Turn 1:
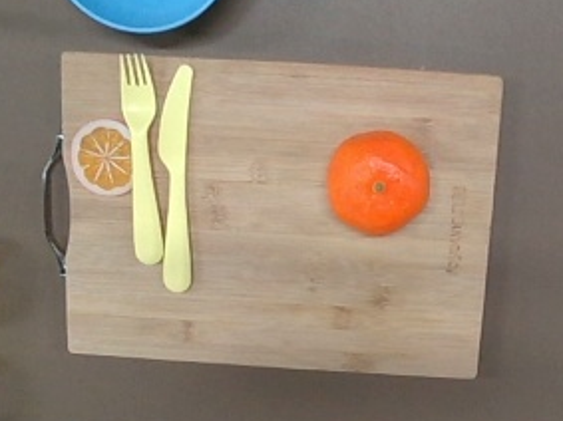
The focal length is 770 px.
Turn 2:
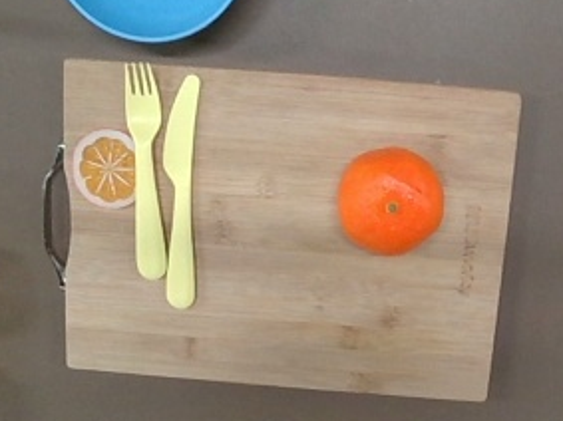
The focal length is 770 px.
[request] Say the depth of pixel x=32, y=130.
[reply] 23.6 inches
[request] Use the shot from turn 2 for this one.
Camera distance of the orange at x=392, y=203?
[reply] 20.0 inches
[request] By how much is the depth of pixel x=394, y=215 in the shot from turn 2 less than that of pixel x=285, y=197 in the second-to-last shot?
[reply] 3.5 inches
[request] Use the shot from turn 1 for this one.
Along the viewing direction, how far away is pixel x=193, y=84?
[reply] 23.3 inches
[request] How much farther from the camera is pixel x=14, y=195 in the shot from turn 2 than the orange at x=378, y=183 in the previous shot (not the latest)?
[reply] 3.3 inches
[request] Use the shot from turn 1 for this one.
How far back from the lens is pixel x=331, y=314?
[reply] 24.0 inches
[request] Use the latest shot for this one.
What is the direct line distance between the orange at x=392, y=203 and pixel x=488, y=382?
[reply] 7.1 inches
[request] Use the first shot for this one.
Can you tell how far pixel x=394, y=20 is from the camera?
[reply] 22.7 inches
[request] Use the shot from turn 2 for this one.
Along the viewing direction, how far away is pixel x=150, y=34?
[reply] 21.1 inches
